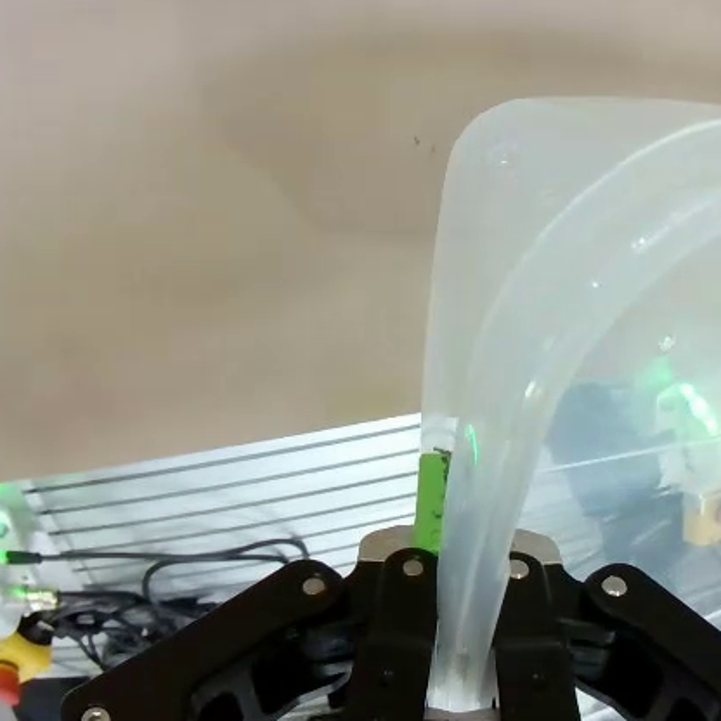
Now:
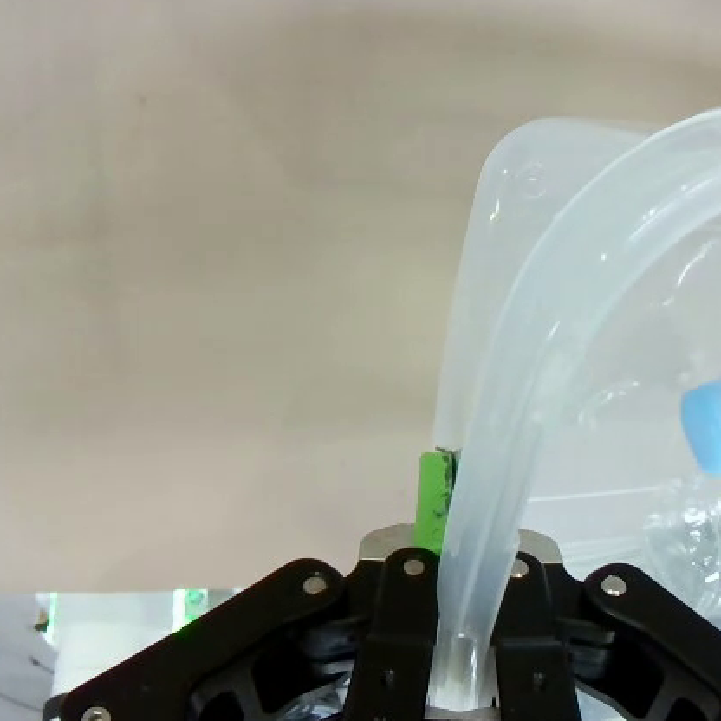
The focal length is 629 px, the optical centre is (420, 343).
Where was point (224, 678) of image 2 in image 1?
on the gripper
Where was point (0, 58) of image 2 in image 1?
out of view
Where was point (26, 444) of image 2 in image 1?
out of view
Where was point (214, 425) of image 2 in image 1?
out of view
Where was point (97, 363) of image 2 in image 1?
out of view
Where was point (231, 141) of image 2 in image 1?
out of view
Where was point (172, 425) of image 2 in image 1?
out of view
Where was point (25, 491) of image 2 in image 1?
out of view
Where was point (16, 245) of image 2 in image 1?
out of view
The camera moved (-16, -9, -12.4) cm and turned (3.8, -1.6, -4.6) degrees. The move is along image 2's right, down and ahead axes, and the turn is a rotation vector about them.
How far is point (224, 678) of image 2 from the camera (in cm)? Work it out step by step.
In image 1: it moves with the camera, so can't triangulate
Depth: about 8.3 cm
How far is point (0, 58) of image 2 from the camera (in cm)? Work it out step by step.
In image 1: out of view, so can't triangulate
Depth: about 22.4 cm
